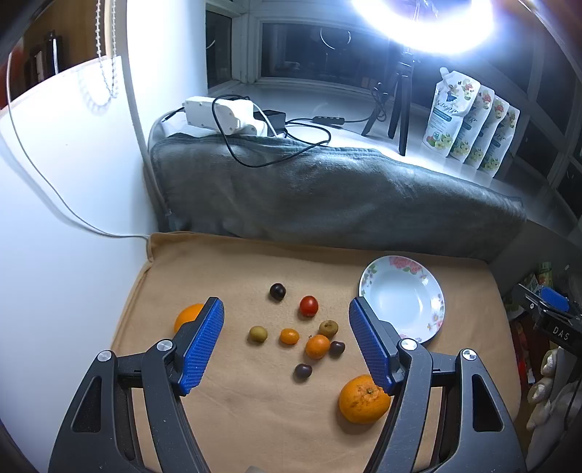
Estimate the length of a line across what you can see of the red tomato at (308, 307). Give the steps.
True size ≈ 3.7 cm
Edges: (308, 295), (308, 318)
Size in the image = 318 - 295 = 23 px
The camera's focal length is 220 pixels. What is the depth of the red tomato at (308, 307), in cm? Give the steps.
Depth = focal length · true size / size in the image = 220 · 3.7 / 23 = 35.4 cm
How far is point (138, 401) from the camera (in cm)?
22.1
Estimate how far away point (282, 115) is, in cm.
36.5
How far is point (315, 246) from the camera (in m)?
0.443
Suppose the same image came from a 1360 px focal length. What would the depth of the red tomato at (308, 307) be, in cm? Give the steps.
Depth = focal length · true size / size in the image = 1360 · 3.7 / 23 = 218.8 cm
